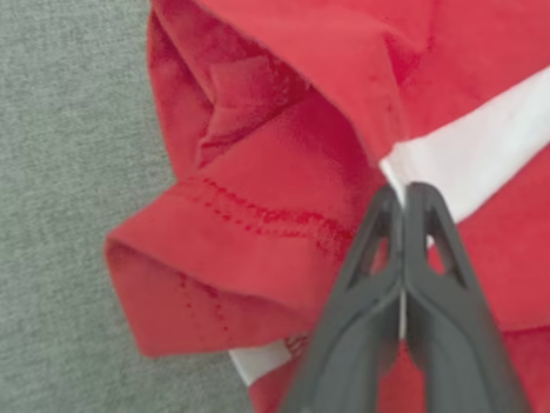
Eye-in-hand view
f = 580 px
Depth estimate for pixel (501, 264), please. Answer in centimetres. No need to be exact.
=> Roughly 11 cm.
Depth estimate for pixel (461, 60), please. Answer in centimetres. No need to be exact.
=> Roughly 12 cm.
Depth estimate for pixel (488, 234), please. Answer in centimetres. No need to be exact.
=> Roughly 12 cm.
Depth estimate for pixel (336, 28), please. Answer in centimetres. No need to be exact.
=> Roughly 11 cm.
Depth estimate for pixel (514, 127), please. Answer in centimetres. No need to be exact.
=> Roughly 12 cm.
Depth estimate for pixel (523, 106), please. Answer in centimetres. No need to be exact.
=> Roughly 12 cm.
